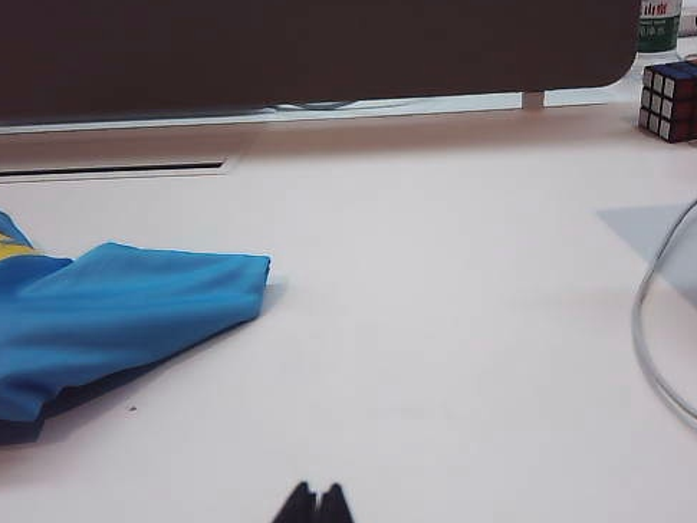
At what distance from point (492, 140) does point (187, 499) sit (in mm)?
482

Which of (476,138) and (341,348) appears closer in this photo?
(341,348)

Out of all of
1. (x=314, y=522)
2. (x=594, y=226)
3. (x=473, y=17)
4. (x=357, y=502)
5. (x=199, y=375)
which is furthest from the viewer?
(x=473, y=17)

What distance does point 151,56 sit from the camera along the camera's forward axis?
69.5 cm

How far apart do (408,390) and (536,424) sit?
0.223 feet

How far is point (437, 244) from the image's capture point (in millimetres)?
479

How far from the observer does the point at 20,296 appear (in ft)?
1.309

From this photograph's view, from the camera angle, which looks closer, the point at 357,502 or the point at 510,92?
the point at 357,502

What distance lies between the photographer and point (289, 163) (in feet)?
2.132

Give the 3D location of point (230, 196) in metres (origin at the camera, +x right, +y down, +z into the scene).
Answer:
(-0.105, -0.058, 0.590)

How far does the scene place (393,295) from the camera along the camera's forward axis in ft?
1.400

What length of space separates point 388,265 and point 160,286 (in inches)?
6.01

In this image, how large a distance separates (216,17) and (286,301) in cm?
37.0

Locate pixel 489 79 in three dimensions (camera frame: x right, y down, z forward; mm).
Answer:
(148, -191, 677)

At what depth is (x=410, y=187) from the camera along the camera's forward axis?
1.881 ft

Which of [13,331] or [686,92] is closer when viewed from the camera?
[13,331]

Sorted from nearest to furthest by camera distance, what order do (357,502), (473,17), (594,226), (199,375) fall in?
(357,502), (199,375), (594,226), (473,17)

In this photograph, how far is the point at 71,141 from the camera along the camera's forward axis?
2.490 ft

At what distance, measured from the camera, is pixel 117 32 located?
0.684 m

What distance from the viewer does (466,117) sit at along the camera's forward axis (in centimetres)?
72.6

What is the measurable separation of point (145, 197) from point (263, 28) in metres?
0.214

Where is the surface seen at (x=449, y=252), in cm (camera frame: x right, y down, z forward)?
(7.3, -0.7, 46.9)

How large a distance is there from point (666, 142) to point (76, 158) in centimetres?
59.7
